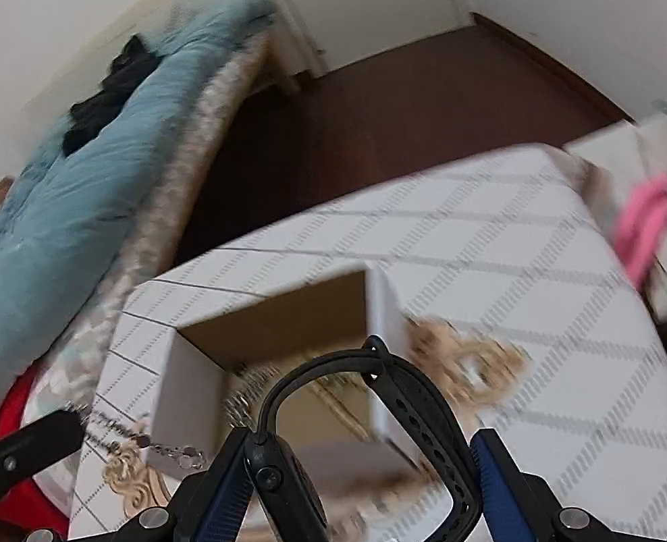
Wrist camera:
the box located at (272, 342) distance to camera: 33.0 centimetres
pixel (138, 418) distance to camera: 37.8 centimetres
the black smartwatch located at (366, 457) depth (from camera): 21.1 centimetres
pixel (550, 246) to the black smartwatch located at (366, 457) dist: 21.6 centimetres
